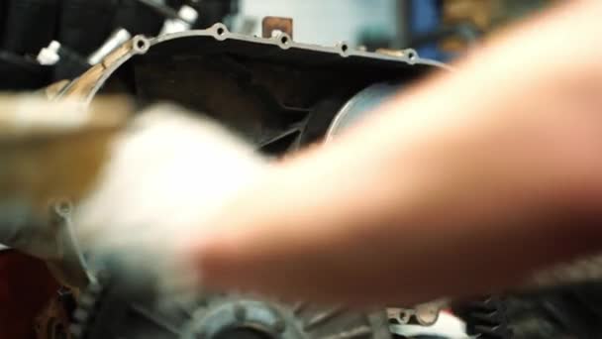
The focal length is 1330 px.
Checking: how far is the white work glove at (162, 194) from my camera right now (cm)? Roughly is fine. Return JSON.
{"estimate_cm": 82}
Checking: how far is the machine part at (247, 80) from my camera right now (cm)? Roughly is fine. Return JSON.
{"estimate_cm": 121}
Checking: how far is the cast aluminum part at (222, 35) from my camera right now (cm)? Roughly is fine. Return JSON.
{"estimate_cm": 111}
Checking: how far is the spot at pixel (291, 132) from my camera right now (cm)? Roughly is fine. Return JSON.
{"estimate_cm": 124}
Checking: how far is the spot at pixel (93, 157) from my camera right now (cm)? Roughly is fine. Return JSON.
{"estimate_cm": 83}
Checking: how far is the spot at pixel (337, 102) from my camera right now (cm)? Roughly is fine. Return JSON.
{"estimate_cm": 124}
